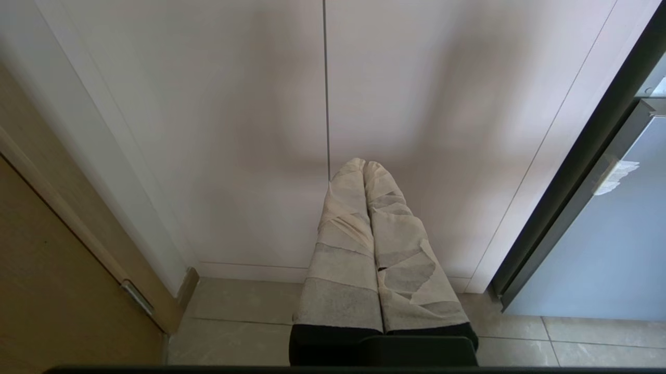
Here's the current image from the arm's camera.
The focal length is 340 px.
(1) Not the pixel distance, the real one: how far is the point at x=489, y=351 from the point at x=398, y=33? No need to be exact.
Solution: 0.96m
(2) Not the pixel distance, the real one: how far is the point at x=196, y=71 from the point at x=106, y=228? No need to be exact.
Solution: 0.38m
(3) Not the pixel distance, the real one: how far is the point at x=516, y=168 from the point at x=206, y=272? No need to be exact.
Solution: 0.98m
(4) Please compare the point at x=398, y=33 and the point at x=106, y=228 and say which is nearer to the camera.
Solution: The point at x=398, y=33
(5) For this image, is the point at x=206, y=272 less than 2m away from the camera? True or false?
Solution: True
(6) Could you check which is nearer to the camera, the point at x=489, y=351 or the point at x=196, y=71?
Solution: The point at x=196, y=71
(7) From this vantage point, how far off is the point at x=516, y=168? No need to be exact.
Solution: 0.77m
